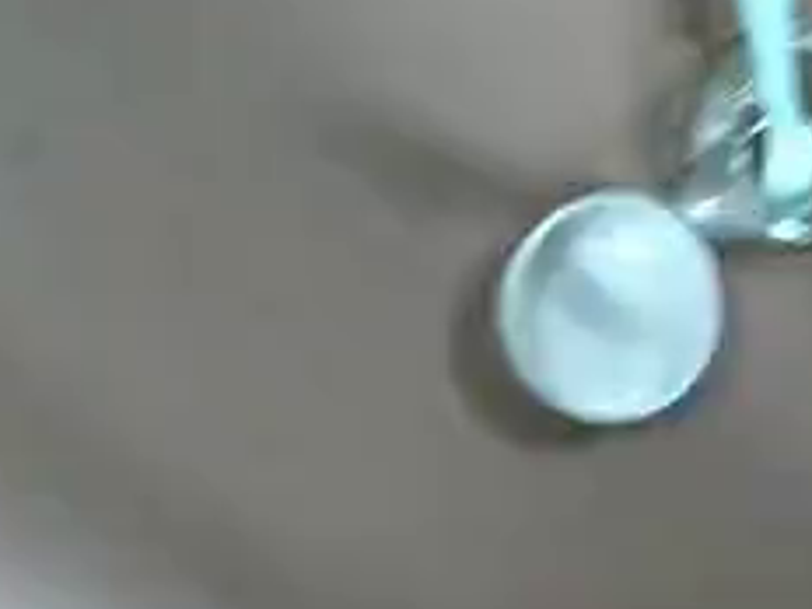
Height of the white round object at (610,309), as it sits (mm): 16
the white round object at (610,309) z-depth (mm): 515
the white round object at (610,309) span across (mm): 90
